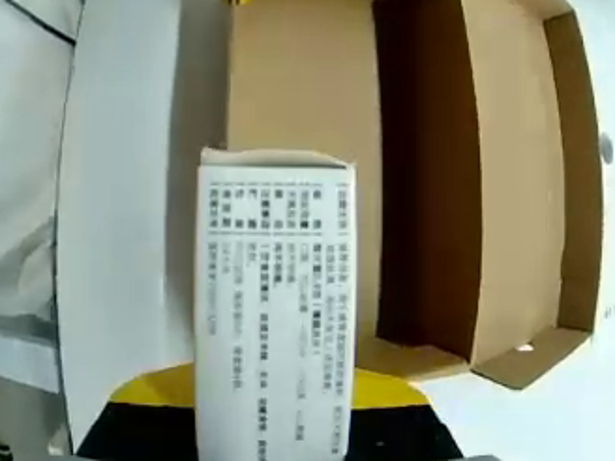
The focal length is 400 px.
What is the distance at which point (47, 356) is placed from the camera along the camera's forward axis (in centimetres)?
31.6

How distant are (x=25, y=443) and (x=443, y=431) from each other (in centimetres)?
134.7

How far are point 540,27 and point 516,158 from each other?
0.548ft

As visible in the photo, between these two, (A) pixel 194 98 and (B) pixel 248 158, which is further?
(A) pixel 194 98

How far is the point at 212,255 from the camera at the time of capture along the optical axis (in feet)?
0.207

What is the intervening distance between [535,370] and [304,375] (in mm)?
233

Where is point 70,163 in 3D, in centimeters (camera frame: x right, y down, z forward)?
(-16.9, -4.6, 24.4)

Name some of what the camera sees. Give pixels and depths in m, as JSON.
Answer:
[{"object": "white packet", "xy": [272, 355], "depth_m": 0.063}, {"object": "shoe box", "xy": [411, 148], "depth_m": 0.300}]

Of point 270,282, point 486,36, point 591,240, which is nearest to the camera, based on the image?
point 270,282

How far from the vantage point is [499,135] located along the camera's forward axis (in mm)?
240

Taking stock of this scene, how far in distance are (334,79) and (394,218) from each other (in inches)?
4.70

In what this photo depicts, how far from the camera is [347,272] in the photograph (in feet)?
0.217

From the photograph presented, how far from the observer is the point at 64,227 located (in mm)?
243

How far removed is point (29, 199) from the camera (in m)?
0.250

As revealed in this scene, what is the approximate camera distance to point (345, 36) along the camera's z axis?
30.0cm

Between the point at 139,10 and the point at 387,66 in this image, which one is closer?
the point at 139,10

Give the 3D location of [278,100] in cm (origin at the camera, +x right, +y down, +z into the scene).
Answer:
(-2.0, -9.7, 28.4)

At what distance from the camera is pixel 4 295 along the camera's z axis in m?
0.287
